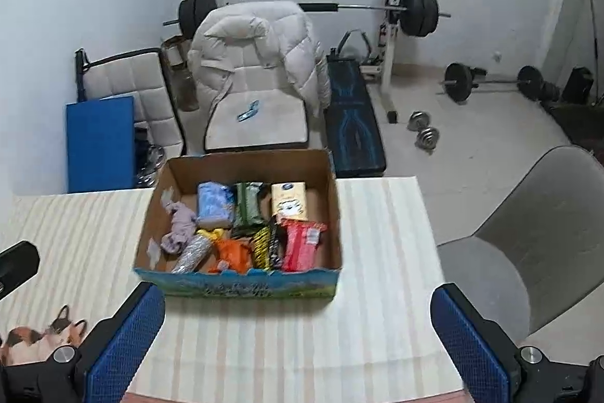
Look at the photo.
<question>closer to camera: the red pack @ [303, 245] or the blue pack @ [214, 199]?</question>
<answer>The closer one is the red pack.</answer>
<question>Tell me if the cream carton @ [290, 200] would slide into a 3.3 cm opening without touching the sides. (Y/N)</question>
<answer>N</answer>
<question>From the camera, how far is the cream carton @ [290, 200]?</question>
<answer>58.6 cm or so.</answer>
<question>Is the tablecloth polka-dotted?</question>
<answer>No, the tablecloth is striped.</answer>
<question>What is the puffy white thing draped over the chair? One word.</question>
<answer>Jacket</answer>
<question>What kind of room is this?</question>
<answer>It is a room with a table, chairs and weightlifting equipment.</answer>
